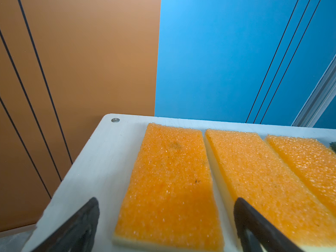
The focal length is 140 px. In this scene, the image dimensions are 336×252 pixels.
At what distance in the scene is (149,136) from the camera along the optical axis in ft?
0.526

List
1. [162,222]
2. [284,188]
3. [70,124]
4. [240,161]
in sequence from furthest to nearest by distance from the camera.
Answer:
[70,124]
[240,161]
[284,188]
[162,222]

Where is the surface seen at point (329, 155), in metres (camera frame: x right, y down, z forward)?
(0.181, 0.031, 0.164)

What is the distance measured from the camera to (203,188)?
11.3 cm

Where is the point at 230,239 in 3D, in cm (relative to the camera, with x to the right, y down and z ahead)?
(4.5, 7.6, 10.5)

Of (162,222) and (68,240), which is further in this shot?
(162,222)

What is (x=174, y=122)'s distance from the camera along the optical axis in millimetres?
227

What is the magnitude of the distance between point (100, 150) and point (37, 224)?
0.076 meters

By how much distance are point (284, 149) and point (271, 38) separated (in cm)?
32.0

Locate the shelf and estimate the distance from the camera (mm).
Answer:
[104,158], 153 mm

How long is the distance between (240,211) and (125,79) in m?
0.279

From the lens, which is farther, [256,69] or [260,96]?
[260,96]

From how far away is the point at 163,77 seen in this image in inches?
12.53

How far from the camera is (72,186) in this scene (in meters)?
0.124

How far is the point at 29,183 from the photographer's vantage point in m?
0.349

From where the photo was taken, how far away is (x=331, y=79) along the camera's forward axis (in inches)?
18.62

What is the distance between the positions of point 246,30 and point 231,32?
4.2cm

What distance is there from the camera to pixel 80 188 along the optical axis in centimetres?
12.3

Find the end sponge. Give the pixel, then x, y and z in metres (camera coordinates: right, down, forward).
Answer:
(167, 176), at (-0.001, 0.039, 0.119)
